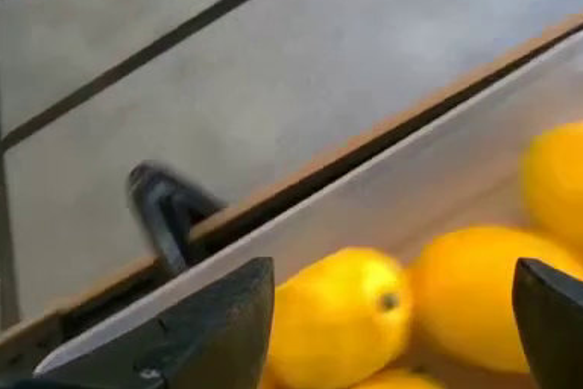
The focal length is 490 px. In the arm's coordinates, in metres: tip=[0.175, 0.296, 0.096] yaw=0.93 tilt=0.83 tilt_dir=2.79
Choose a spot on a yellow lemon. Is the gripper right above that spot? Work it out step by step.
Yellow lemon: at (463, 265)
Going straight down, the gripper lands at: (442, 331)
Offset right in the image ≈ 0.010 m
Offset up in the image ≈ 0.020 m
Image right, in the arm's axes = (cos(yaw), sin(yaw)) = (cos(0.93), sin(0.93)) = (0.598, 0.802)
Image up, in the arm's axes = (-sin(yaw), cos(yaw)) = (-0.802, 0.598)
Move = offset right × image right + offset up × image up = 0.010 × (0.598, 0.802) + 0.020 × (-0.802, 0.598) = (-0.010, 0.020) m
Goal = tip + move = (0.175, 0.296) + (-0.010, 0.020) = (0.165, 0.316) m
Length of the move = √((-0.010)² + 0.020²) = 0.022 m
Lined up (within 0.02 m)? 0.022 ≥ 0.02, so no
